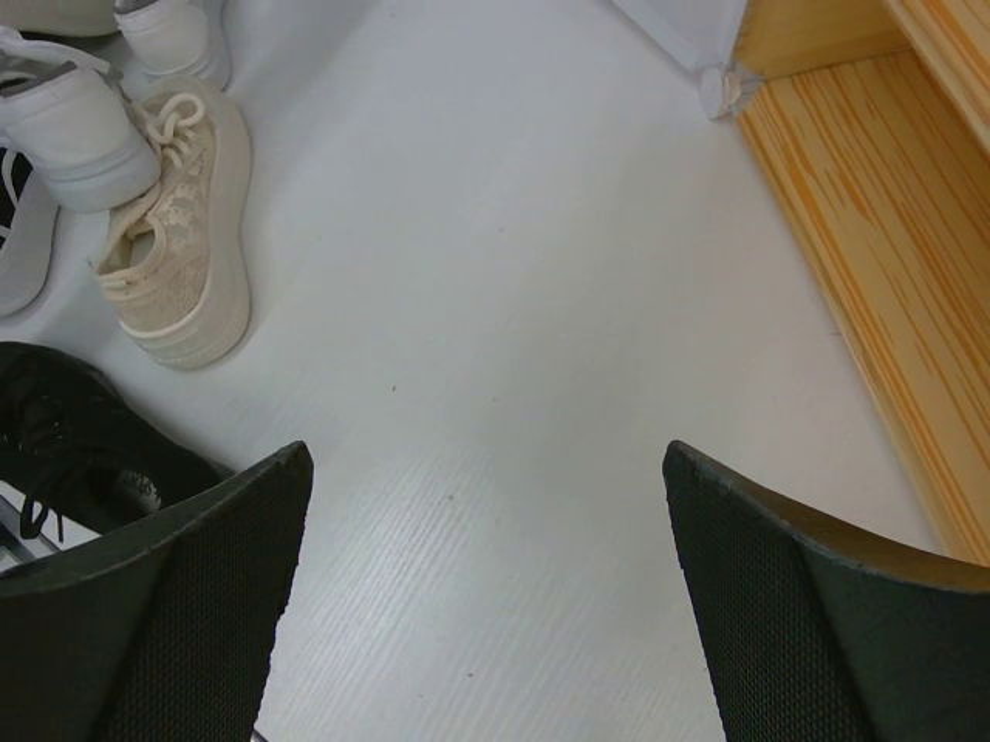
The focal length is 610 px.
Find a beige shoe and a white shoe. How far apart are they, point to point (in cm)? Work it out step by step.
Beige shoe: at (174, 255), depth ≈ 38.4 cm
White shoe: at (70, 124), depth ≈ 36.6 cm
Offset across the image ≈ 9.4 cm
Depth offset = 38.4 - 36.6 = 1.8 cm
Total distance = sqrt(offset across the image^2 + depth offset^2) = sqrt(9.4^2 + 1.8^2) = 9.6 cm
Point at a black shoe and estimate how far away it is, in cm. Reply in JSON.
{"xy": [78, 442], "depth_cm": 35.5}
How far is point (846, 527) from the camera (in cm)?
9.3
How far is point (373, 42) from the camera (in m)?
0.527
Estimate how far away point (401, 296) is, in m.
0.425
